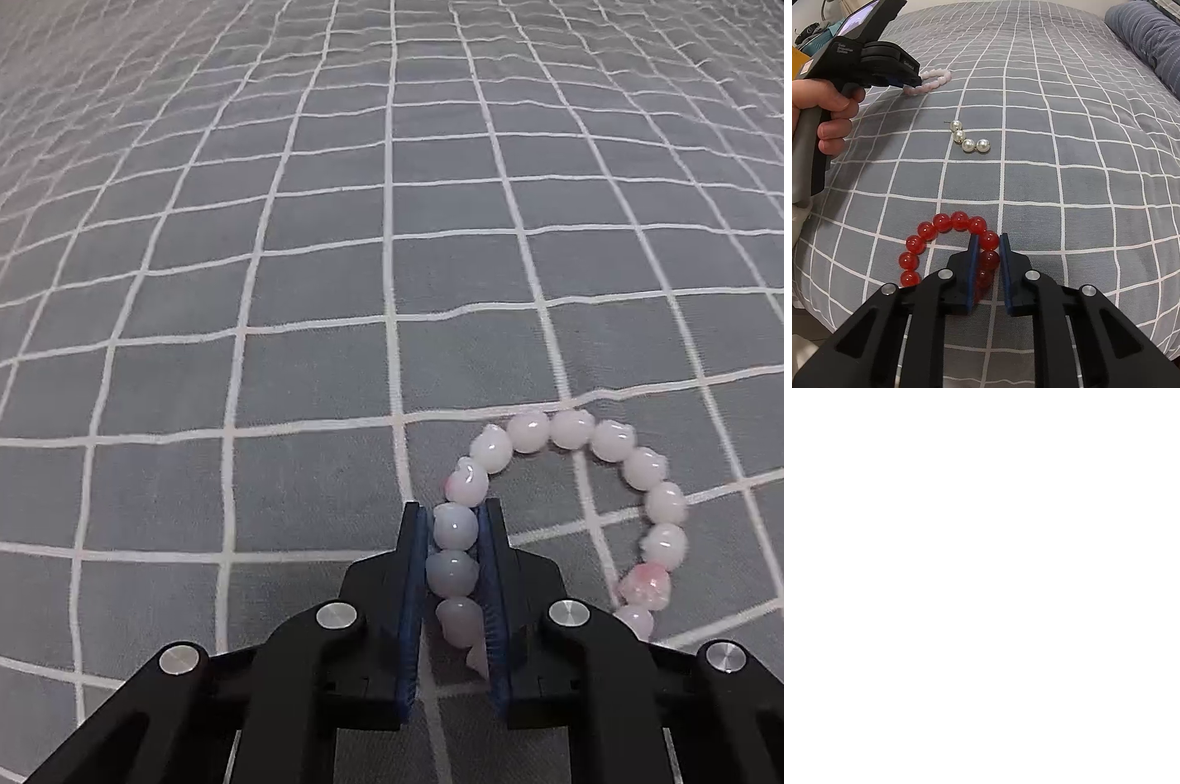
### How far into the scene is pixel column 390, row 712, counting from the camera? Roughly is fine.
Close to 6 cm.

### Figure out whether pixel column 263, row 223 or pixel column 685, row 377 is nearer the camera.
Pixel column 685, row 377 sits closer.

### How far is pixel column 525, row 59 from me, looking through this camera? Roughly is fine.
Its depth is about 28 cm.

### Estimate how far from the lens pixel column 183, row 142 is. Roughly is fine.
About 24 cm.

